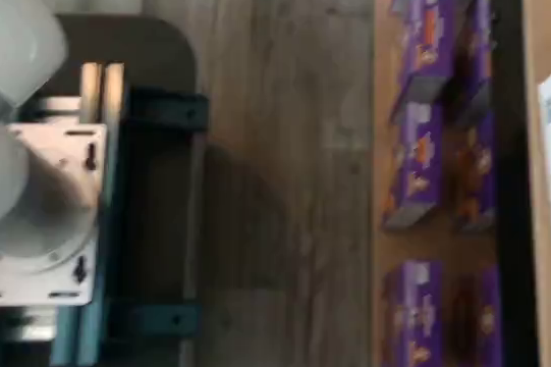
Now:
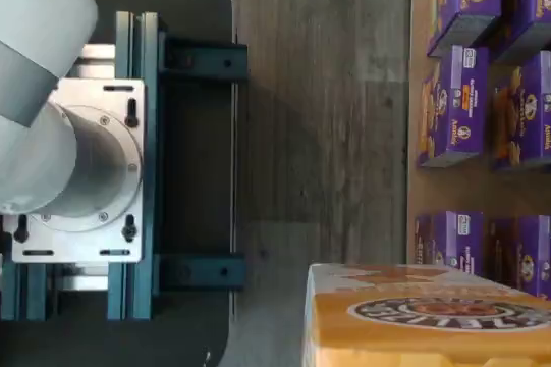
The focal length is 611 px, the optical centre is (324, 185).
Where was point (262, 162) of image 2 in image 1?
[228, 228]
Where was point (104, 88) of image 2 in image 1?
[66, 132]
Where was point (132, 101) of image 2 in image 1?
[93, 145]
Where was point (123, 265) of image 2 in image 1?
[72, 309]
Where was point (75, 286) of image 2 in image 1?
[23, 337]
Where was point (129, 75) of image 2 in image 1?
[92, 122]
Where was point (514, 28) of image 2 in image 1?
[468, 93]
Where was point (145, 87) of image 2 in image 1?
[107, 132]
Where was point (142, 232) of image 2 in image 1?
[92, 275]
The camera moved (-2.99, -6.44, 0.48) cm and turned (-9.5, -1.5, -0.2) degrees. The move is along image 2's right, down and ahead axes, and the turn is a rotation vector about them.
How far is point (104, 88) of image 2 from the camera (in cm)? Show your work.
Match in image 1: (66, 132)
Lens distortion: small
Corrected for the turn = (66, 132) rotated by (9.5, 1.5, 0.2) degrees = (78, 28)
Shift in y = 28 − 88 = -60 px
Pixels from centre = 28 − 185 = -157 px
Depth = (focal length × move down − pixels from centre × move ahead) / shift = (611 × (-6.44) − (-157) × 0.48) / (-60) = (-3934.84 − (-75.36)) / (-60) = -3859.48 / (-60) = 64.3 cm
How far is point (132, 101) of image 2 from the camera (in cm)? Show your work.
Match in image 1: (93, 145)
Lens distortion: small
Corrected for the turn = (93, 145) rotated by (9.5, 1.5, 0.2) degrees = (106, 41)
Shift in y = 41 − 101 = -60 px
Pixels from centre = 41 − 185 = -144 px
Depth = (focal length × move down − pixels from centre × move ahead) / shift = (611 × (-6.44) − (-144) × 0.48) / (-60) = (-3934.84 − (-69.12)) / (-60) = -3865.72 / (-60) = 64.4 cm
